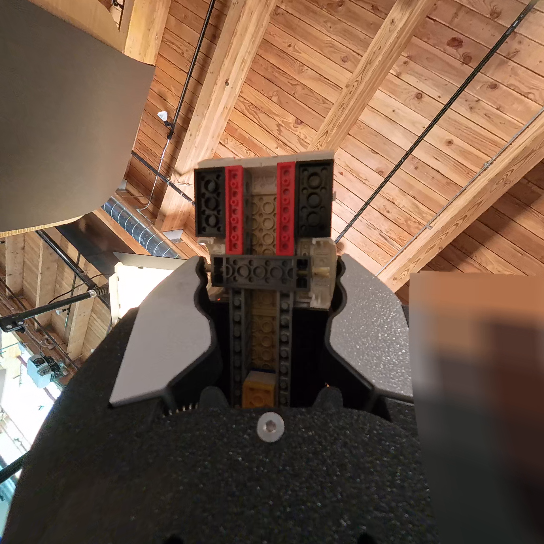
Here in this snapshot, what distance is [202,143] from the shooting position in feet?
8.347

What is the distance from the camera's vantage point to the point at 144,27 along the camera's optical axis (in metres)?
2.496

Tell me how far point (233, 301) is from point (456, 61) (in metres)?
2.729

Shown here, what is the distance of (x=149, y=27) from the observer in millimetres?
2533

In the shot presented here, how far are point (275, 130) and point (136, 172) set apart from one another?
2.258 meters

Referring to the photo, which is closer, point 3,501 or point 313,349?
point 313,349

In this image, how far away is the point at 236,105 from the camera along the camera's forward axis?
2.540m

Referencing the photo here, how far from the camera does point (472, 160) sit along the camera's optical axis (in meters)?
1.859

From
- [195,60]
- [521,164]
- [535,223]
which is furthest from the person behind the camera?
[195,60]

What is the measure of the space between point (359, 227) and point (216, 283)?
8.047 ft

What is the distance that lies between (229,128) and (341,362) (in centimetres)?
312.3

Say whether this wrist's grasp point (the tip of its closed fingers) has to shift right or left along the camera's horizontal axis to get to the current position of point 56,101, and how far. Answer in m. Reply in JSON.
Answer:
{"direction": "left", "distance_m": 0.291}

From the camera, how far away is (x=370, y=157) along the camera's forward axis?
214.5 cm

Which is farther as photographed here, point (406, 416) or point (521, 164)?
point (521, 164)

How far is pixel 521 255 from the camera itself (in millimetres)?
1884

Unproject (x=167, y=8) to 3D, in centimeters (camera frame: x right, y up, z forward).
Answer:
(-116.2, 294.6, 254.8)

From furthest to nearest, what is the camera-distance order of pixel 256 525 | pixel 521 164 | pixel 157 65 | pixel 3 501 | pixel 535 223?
pixel 3 501 → pixel 157 65 → pixel 535 223 → pixel 521 164 → pixel 256 525

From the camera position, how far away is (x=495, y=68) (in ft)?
5.526

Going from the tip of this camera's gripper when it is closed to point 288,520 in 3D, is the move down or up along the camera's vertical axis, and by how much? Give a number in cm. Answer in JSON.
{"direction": "down", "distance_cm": 5.1}

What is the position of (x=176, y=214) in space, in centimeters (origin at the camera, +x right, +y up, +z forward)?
(-125.0, 75.2, 299.3)

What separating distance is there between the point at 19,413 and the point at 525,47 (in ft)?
29.016

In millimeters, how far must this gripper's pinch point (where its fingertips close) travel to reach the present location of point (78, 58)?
406

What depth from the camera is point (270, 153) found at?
2520 mm

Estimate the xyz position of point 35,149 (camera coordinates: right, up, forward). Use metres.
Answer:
(-0.330, 0.172, 0.319)

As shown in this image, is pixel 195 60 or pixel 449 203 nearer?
pixel 449 203

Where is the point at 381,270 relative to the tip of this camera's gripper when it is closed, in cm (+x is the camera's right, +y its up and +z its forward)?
(112.5, 0.3, 219.3)

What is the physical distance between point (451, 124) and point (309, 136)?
1.186m
